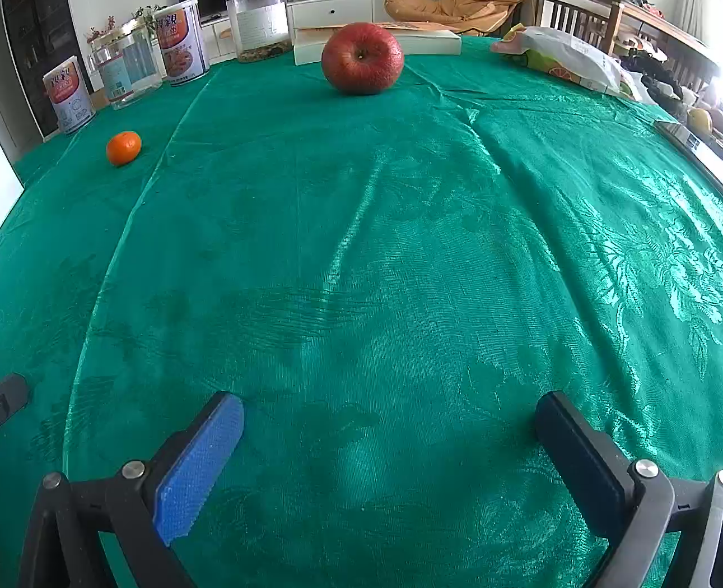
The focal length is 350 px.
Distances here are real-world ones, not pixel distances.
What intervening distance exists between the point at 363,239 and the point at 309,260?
27 millimetres

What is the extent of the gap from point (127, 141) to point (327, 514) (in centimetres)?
30.9

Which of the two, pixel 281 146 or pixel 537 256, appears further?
pixel 281 146

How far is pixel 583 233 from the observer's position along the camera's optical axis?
0.500 ft

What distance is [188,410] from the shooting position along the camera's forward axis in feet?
0.374

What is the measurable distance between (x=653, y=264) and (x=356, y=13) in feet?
9.038

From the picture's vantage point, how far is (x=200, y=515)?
0.090 meters

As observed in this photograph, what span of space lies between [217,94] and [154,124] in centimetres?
7.6

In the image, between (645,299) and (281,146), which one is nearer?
(645,299)

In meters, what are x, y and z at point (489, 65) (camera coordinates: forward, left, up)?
(0.322, -0.146, 0.272)

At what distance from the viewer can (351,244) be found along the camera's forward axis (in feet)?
0.512

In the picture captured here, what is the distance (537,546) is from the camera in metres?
0.077

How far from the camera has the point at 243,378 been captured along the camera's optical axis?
121mm

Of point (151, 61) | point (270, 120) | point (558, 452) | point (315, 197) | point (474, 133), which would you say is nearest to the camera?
point (558, 452)

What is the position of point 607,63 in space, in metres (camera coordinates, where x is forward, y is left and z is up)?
(0.272, -0.297, 0.290)

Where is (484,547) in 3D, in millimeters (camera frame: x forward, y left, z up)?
(80, -36, -78)

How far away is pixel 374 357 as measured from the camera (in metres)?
0.123

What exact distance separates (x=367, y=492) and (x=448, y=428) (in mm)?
34

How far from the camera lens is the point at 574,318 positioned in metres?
0.125

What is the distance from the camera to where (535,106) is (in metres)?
0.249

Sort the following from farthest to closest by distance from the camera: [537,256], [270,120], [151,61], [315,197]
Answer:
[151,61] > [270,120] > [315,197] > [537,256]

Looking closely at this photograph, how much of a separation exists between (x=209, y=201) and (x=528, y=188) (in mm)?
187

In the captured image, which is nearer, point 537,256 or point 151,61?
point 537,256
